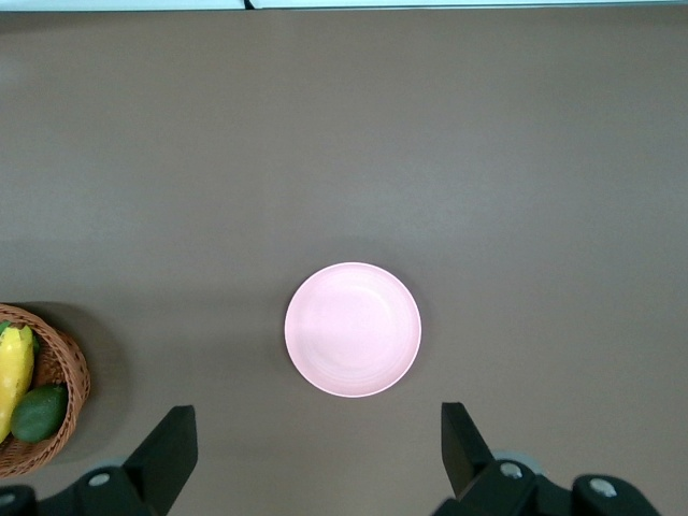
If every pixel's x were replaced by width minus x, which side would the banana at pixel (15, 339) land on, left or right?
right
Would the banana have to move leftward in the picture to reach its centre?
no
